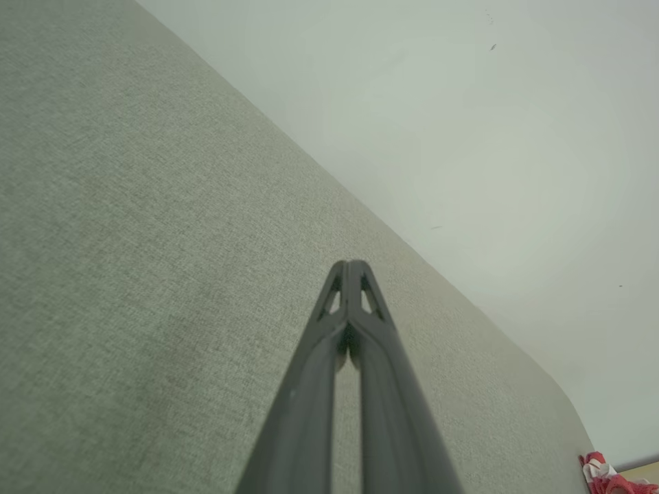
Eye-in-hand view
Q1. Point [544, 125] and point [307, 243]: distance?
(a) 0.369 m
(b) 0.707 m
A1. (a)

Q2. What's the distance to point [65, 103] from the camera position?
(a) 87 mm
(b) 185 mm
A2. (b)

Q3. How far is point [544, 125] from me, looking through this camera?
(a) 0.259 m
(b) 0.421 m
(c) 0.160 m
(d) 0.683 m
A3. (b)

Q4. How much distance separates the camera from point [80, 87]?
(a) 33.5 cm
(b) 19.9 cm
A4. (b)

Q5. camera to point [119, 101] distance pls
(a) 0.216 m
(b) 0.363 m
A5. (a)

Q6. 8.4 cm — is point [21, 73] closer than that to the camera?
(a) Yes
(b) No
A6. (b)

